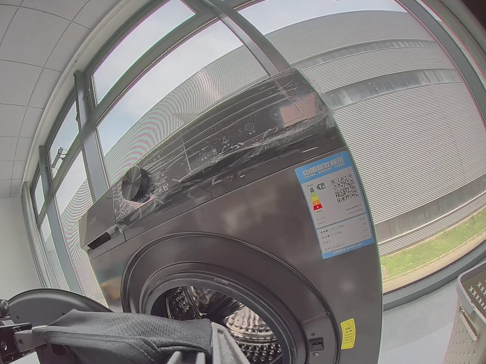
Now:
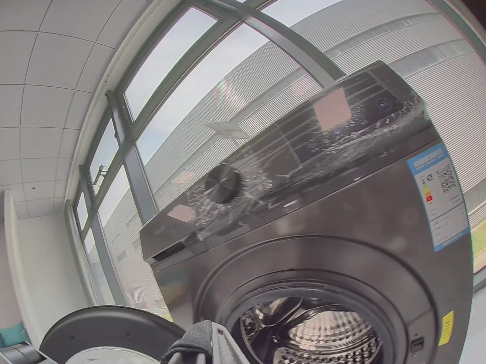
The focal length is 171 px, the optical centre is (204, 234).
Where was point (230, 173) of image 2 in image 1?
[140, 174]
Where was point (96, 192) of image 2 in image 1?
[53, 176]
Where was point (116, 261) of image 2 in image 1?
[72, 250]
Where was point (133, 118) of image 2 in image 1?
[97, 102]
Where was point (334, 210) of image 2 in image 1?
[218, 213]
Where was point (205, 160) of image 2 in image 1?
hidden
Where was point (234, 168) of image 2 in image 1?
[145, 170]
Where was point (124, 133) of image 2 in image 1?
[86, 117]
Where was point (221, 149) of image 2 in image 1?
hidden
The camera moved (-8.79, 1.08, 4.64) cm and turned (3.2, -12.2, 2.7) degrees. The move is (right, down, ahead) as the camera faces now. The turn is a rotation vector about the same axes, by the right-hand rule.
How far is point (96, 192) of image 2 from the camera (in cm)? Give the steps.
Same point in image 1: (53, 176)
Lens distortion: too large to triangulate
Depth by eye ~ 236.8 cm
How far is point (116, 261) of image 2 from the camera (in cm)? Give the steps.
Same point in image 1: (72, 250)
Lens distortion: too large to triangulate
Depth by eye ~ 227.6 cm
